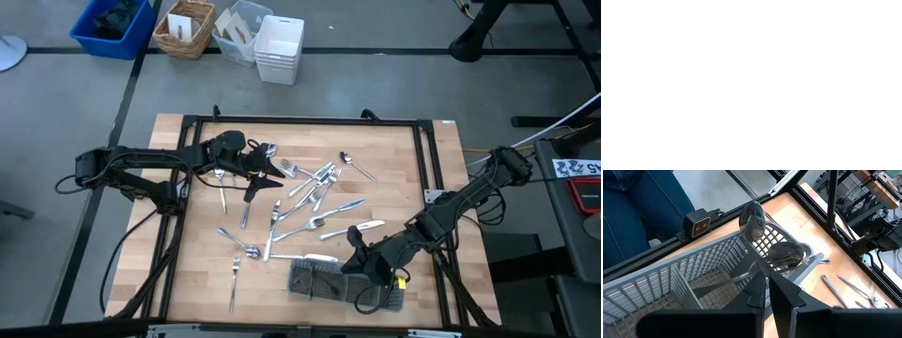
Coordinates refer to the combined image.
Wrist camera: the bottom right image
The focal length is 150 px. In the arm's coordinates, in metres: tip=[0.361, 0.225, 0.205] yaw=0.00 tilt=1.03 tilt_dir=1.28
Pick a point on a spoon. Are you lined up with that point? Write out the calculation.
Spoon: at (752, 221)
Going straight down, the gripper lands at: (708, 324)
Error right in the picture ~ 0.006 m
Error up in the picture ~ 0.098 m
Picture right, in the arm's axes = (cos(yaw), sin(yaw)) = (cos(0.00), sin(0.00)) = (1.000, 0.000)
Picture up, in the arm's axes = (-sin(yaw), cos(yaw)) = (0.000, 1.000)
Move = error right * picture right + error up * picture up = 0.006 * (1.000, 0.000) + 0.098 * (0.000, 1.000) = (0.006, 0.098) m
Goal = tip + move = (0.361, 0.225) + (0.006, 0.098) = (0.367, 0.323) m
Length of the move = sqrt(0.006**2 + 0.098**2) = 0.098 m
Lined up (within 0.02 m)? 0.098 >= 0.02, so no
